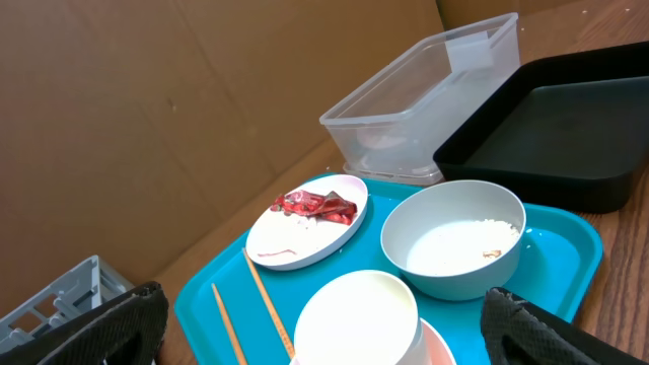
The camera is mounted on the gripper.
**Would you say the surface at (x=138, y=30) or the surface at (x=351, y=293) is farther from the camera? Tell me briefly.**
It would be the surface at (x=138, y=30).

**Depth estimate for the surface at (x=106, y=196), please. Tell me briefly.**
It's roughly 0.527 meters from the lens.

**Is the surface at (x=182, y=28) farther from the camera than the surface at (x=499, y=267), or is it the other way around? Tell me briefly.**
The surface at (x=182, y=28), I'd say.

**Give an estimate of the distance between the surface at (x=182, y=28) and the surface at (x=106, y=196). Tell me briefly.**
It comes to 0.303 meters.

